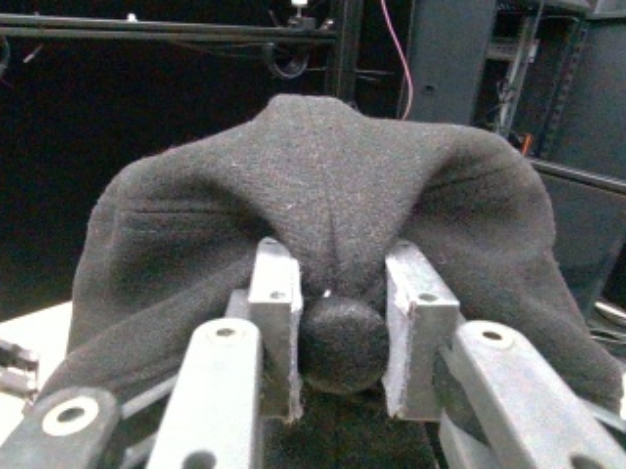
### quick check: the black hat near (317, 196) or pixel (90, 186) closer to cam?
The closer one is the black hat near (317, 196).

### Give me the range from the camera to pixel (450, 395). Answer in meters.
It's about 0.071 meters away.

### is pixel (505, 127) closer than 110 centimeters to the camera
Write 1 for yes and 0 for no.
0

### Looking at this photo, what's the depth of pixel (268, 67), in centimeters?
It's about 137.8 centimeters away.

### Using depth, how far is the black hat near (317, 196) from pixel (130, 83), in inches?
~47.2 inches

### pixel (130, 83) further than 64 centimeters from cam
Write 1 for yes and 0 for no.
1

